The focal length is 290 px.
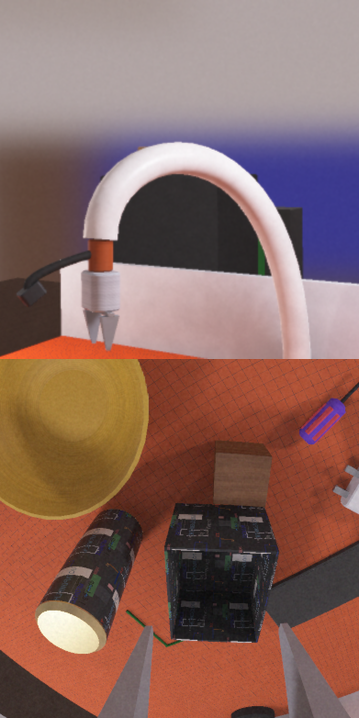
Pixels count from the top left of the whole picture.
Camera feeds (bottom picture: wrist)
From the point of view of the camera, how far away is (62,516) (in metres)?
0.213

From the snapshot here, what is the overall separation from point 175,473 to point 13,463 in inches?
5.84

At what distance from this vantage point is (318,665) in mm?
387

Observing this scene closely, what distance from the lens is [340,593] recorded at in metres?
0.295

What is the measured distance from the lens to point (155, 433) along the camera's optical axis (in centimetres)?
23.4

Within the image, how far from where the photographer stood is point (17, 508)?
213 mm

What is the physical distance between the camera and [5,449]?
22.0 centimetres

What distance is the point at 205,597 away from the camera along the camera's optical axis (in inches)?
12.08

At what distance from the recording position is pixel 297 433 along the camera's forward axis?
8.63 inches

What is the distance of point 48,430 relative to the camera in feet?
0.766

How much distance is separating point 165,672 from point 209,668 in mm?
71

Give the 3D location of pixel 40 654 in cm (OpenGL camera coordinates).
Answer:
(-24.7, -20.1, -44.4)

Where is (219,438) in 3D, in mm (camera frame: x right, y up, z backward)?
(33, 84, -230)

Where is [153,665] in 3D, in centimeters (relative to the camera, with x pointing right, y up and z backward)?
(-4.2, -19.4, -41.5)

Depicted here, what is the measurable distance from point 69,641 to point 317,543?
0.245 meters
